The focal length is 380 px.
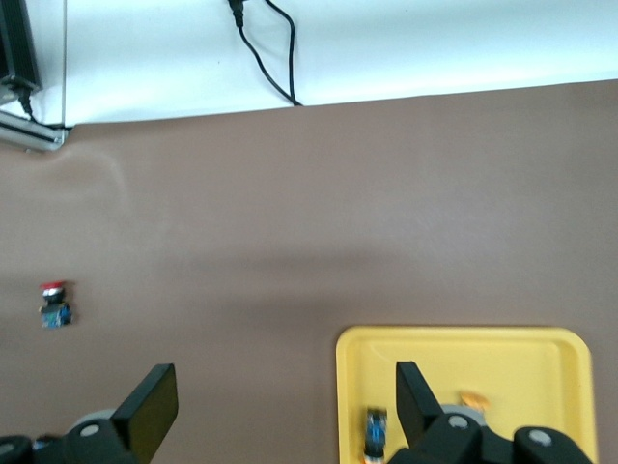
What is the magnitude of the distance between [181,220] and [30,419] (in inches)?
18.37

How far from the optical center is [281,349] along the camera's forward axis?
1.938ft

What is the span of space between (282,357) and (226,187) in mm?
289

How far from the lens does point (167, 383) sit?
0.457ft

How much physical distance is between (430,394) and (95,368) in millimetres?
705

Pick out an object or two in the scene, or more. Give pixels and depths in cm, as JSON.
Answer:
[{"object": "red switch", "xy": [56, 304], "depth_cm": 64.9}, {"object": "yellow tray", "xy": [541, 366], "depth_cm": 51.7}, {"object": "yellow buttons", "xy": [378, 429], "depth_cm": 52.5}]

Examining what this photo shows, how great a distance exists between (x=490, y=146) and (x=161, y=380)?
21.29 inches

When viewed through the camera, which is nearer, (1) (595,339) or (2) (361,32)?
(1) (595,339)

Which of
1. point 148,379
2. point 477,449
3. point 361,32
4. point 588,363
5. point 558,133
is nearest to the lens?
point 477,449

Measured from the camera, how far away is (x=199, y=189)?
0.626 m

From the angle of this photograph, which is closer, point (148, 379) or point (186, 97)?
point (148, 379)

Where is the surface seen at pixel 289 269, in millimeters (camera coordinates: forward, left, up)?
(592, 35, -56)

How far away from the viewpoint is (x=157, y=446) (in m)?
0.132

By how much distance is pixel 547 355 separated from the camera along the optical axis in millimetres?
516

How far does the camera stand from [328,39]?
0.589 meters

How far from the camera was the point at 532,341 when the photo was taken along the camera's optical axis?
520 mm

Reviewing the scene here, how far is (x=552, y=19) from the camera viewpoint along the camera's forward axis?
52.5cm

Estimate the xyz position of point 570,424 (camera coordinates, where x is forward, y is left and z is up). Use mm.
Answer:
(503, -352, -260)
